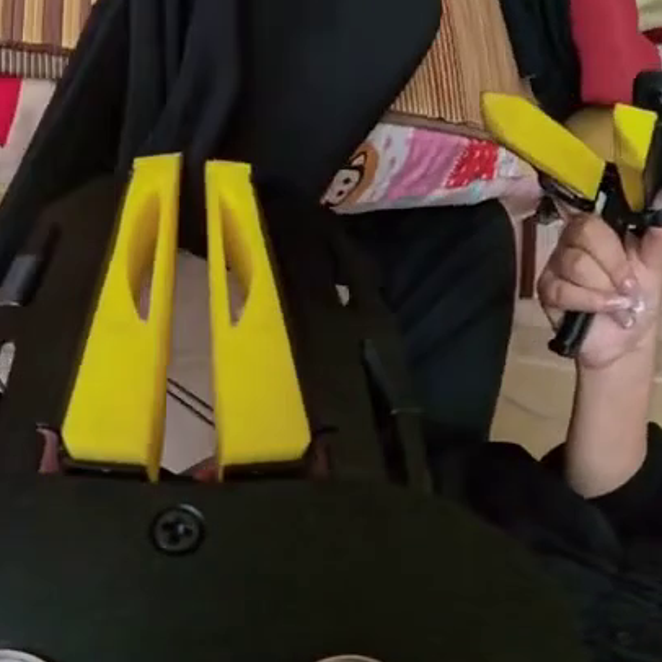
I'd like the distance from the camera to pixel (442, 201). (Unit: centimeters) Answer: About 51.2 centimeters from the camera.
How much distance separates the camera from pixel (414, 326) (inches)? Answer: The depth is 21.8 inches.
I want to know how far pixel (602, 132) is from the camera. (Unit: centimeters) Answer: The camera is 66.3 centimeters from pixel (602, 132).
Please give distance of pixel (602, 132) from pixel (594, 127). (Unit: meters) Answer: They're about 0.016 meters apart.
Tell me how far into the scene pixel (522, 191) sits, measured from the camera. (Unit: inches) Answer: It's roughly 27.6 inches from the lens.
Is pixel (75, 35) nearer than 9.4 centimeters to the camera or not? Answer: No.
